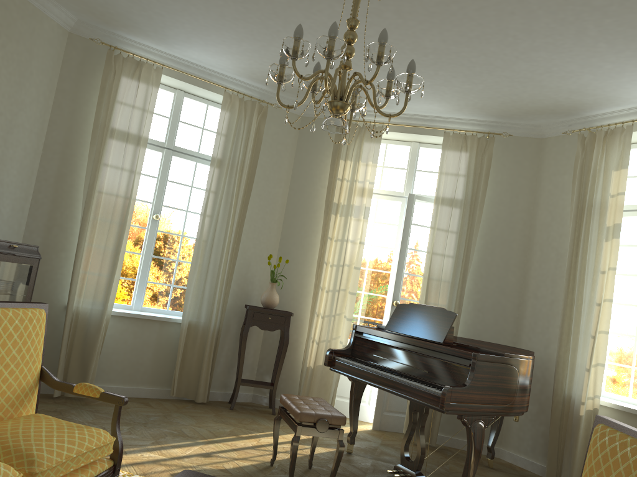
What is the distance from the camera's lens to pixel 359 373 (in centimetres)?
458

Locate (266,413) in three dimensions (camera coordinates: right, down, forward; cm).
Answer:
(-56, 191, 599)

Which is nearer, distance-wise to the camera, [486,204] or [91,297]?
[91,297]

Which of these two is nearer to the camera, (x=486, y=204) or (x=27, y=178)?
(x=27, y=178)

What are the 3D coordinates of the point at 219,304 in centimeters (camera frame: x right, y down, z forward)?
(-108, 72, 602)

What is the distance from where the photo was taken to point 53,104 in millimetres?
5329

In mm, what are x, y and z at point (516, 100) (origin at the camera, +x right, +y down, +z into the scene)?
(1977, -1375, 5504)

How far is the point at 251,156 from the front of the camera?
628 cm

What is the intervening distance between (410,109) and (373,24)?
74.3 inches

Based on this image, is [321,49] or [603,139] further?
[603,139]

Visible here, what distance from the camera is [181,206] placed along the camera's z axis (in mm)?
6324

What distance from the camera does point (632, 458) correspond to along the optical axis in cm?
192

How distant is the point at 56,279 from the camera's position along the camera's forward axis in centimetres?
535

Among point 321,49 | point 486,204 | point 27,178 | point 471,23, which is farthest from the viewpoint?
point 486,204

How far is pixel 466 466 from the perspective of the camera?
3.87 m

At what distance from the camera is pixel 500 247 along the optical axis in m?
6.08

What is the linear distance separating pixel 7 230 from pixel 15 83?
4.31 ft

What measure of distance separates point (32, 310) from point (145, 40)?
3.64 metres

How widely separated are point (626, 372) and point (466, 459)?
230 cm

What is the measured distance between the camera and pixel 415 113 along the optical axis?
635 cm

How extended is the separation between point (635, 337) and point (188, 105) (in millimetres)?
5242

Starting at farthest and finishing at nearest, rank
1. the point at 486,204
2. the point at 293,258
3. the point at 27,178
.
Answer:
1. the point at 293,258
2. the point at 486,204
3. the point at 27,178

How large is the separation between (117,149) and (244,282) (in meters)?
2.02
